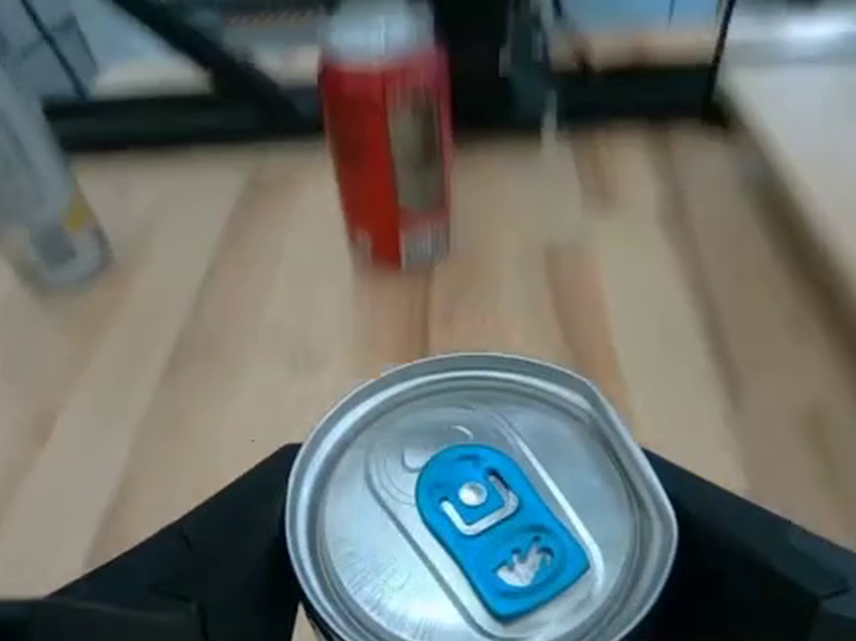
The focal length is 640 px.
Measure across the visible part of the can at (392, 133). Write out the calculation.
True size ≈ 6.3 cm
Edge pixels: (327, 138), (451, 130)
Apparent size = sqrt((451 - 327)^2 + (138 - 130)^2) = 124 px
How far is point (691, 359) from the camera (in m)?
0.31
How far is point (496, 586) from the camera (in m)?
0.08
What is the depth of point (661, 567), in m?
0.08
